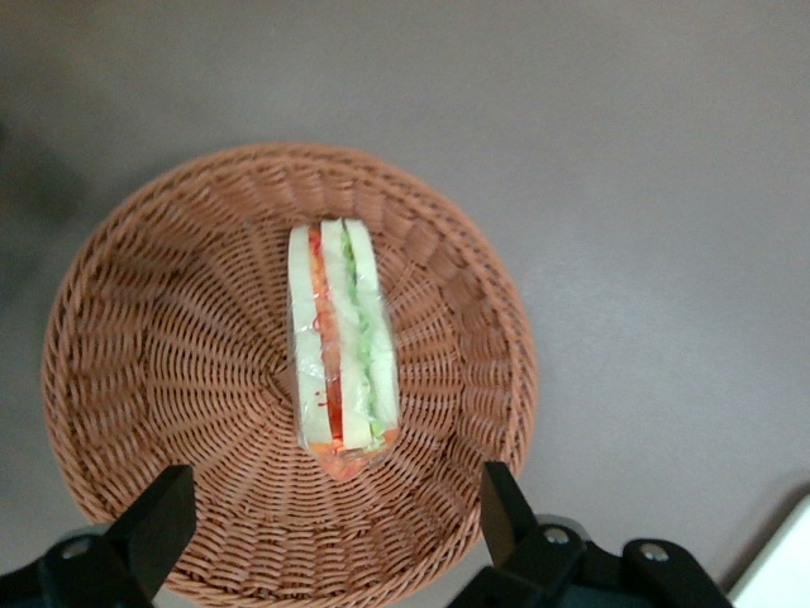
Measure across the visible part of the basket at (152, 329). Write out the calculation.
Real size ~ 29.2 cm
Edge pixels: (42, 375), (535, 375)
Size in pixels = 535 - 42 = 493 px
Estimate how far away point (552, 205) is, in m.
0.340
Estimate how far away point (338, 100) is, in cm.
32.7
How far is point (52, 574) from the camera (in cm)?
9.4
